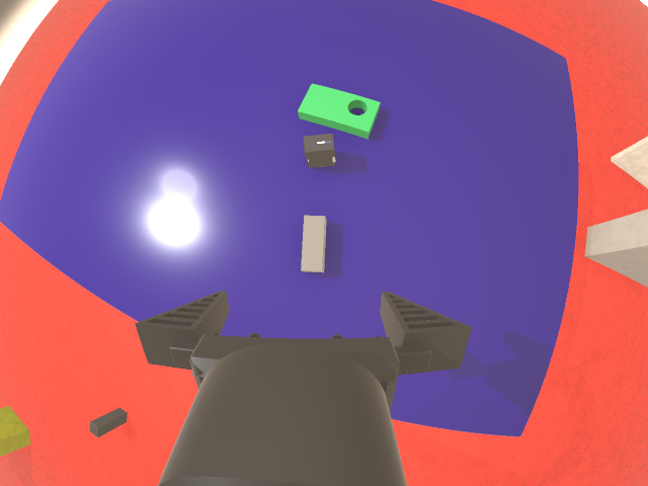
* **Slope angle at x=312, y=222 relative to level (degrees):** 0°
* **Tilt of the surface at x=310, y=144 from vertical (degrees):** 90°
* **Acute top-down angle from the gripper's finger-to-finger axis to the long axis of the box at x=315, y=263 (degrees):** 87°
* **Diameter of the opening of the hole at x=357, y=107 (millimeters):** 30 mm
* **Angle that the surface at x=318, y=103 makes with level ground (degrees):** 0°
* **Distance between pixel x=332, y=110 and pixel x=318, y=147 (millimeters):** 90 mm
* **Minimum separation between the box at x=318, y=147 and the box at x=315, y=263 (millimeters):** 80 mm
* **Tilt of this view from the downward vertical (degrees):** 9°
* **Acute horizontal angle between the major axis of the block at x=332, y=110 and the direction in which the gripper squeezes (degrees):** 21°
